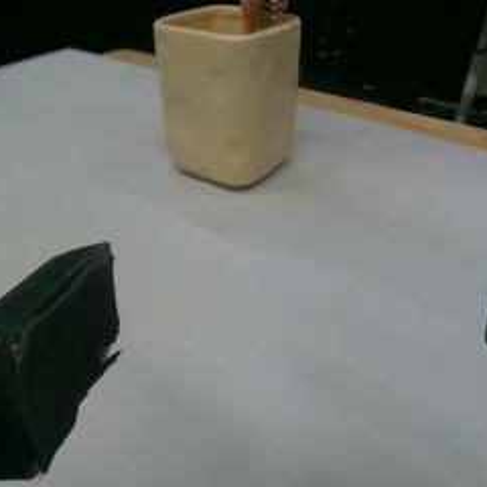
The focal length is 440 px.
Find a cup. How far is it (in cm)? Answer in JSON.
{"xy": [230, 92], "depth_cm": 28.2}
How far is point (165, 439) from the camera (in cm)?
18.3
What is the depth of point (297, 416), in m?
0.19
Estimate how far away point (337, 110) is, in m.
0.50
